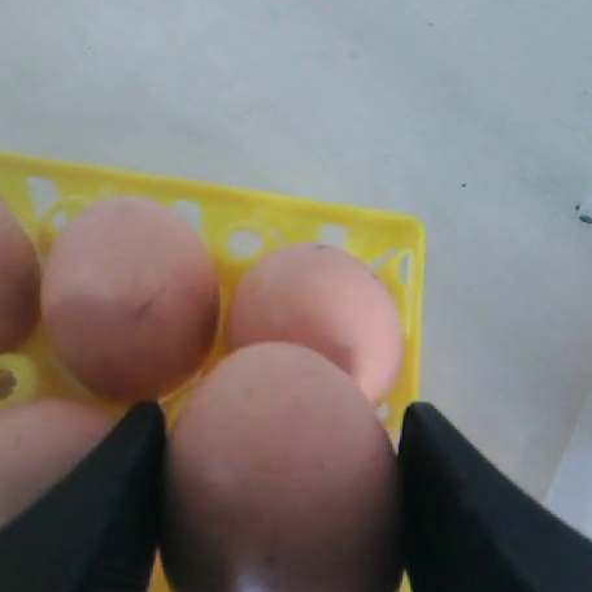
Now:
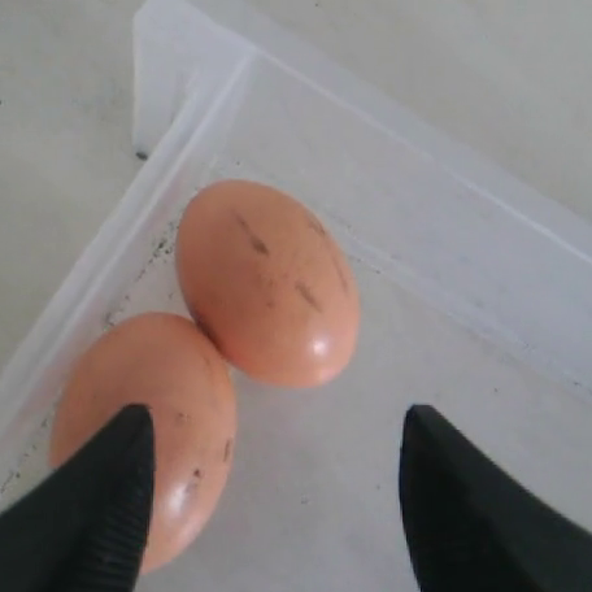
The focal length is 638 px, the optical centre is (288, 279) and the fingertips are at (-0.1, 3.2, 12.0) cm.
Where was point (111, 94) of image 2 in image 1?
[547, 176]
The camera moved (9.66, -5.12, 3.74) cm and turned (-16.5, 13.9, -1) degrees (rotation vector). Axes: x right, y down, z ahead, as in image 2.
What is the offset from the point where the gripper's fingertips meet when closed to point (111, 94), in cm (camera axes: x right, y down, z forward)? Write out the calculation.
Same point in image 1: (547, 176)
Lens distortion: small
Corrected for the turn = (547, 176) rotated by (16.5, -13.9, 1) degrees = (397, -10)
Disparity in x = 397 - 111 = 286 px
Pixels from centre = 397 - 288 = 109 px
Depth = (focal length * move right - pixels from centre * move ahead) / disparity = (638 * 9.66 - 109 * 3.74) / 286 = (6163.08 - 407.66) / 286 = 5755.42 / 286 = 20.1 cm
Right of the camera = (x - centre x) * depth / focal length = (111 - 288) * 20.1 / 638 = -5.6 cm
Down from the camera = (y - centre y) * depth / focal length = (94 - 279) * 20.1 / 638 = -5.8 cm
From the fingertips = (right, down, depth) - fingertips = (-5.6, -5.8, 20.1) - (-0.1, 3.2, 12.0) = (-5.5, -9.0, 8.1) cm
If I closed now, would that point be between the fingertips? no
